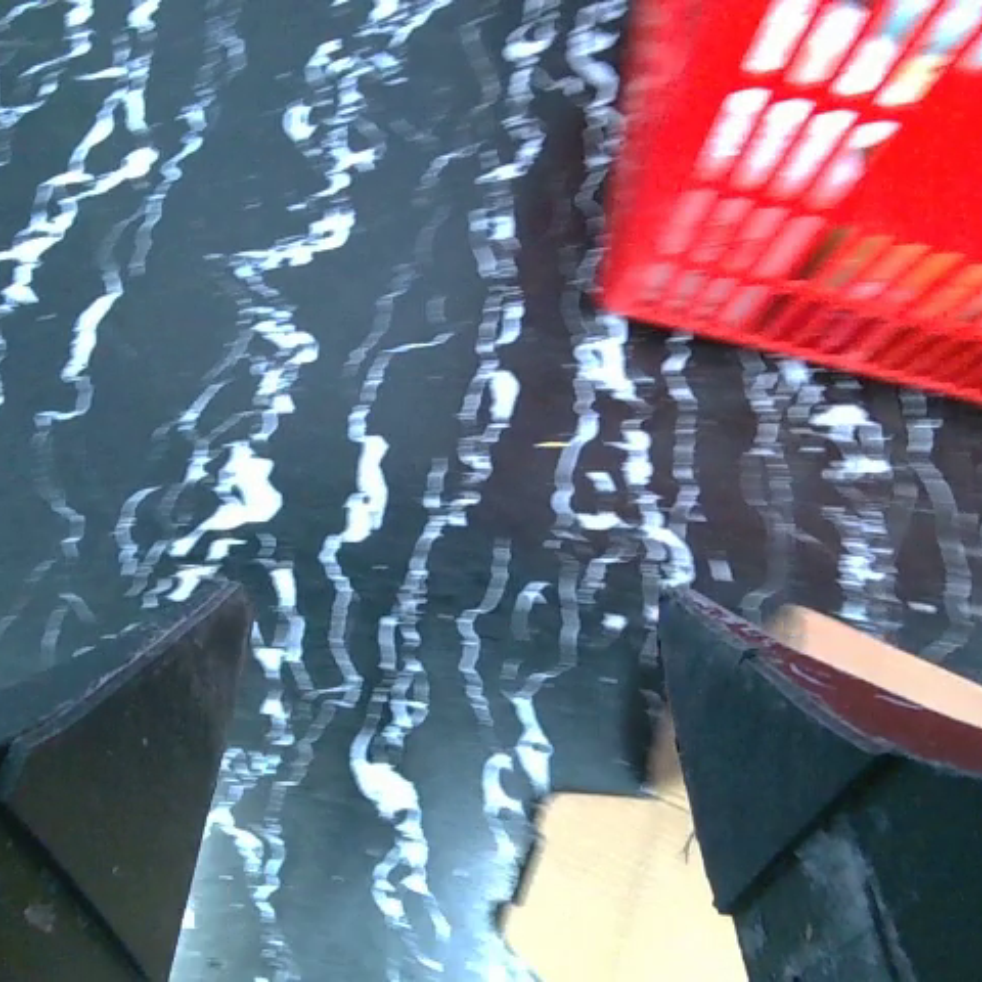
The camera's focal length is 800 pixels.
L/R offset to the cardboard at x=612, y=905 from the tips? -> Right: 6.3 cm.
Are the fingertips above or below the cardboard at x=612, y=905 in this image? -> Above.
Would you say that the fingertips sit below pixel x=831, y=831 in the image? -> No.
